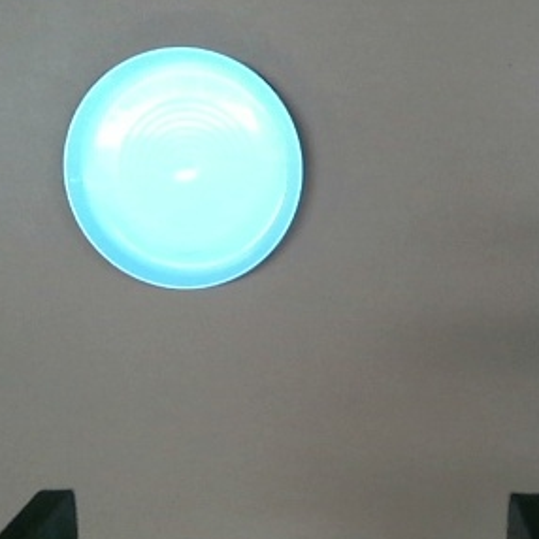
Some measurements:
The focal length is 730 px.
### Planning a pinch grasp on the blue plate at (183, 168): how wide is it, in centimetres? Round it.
around 19 centimetres

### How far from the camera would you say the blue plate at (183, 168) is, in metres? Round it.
around 0.58 metres

